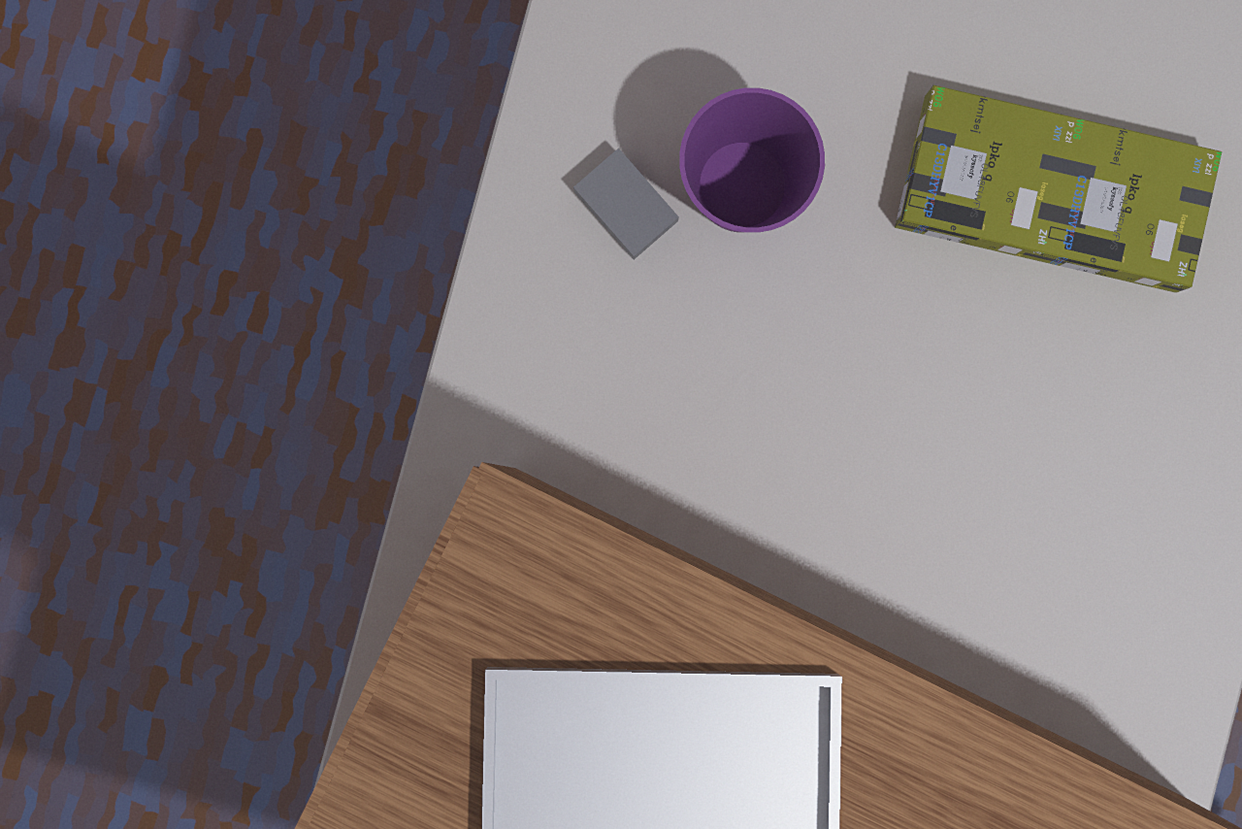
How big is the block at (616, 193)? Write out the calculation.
Physical span ≈ 5.9 cm
Edge pixels: (594, 168), (656, 239)
Span in pixels = √((656 − 594)² + (239 − 168)²) = 94 px
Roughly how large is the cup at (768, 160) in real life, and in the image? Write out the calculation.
Physical span ≈ 8.6 cm
Edge pixels: (679, 160), (824, 160)
Span in pixels = 824 − 679 = 145 px
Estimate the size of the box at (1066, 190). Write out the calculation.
Physical span ≈ 18.7 cm
Edge pixels: (911, 155), (1206, 223)
Span in pixels = √((1206 − 911)² + (223 − 155)²) = 303 px
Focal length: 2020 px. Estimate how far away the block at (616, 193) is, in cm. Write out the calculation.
Depth = focal length × physical span / span in pixels = 2020 × 5.9 / 94 = 126.8 cm
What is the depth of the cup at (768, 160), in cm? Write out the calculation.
Depth = focal length × physical span / span in pixels = 2020 × 8.6 / 145 = 119.8 cm
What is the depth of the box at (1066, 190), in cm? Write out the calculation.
Depth = focal length × physical span / span in pixels = 2020 × 18.7 / 303 = 124.7 cm
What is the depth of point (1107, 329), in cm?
129.3
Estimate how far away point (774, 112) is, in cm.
122.1
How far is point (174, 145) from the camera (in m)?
2.12
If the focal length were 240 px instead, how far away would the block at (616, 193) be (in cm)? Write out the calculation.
Depth = focal length × physical span / span in pixels = 240 × 5.9 / 94 = 15.1 cm
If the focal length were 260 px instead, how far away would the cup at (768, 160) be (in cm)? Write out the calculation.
Depth = focal length × physical span / span in pixels = 260 × 8.6 / 145 = 15.4 cm
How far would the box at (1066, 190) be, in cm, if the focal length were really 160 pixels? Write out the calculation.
Depth = focal length × physical span / span in pixels = 160 × 18.7 / 303 = 9.9 cm
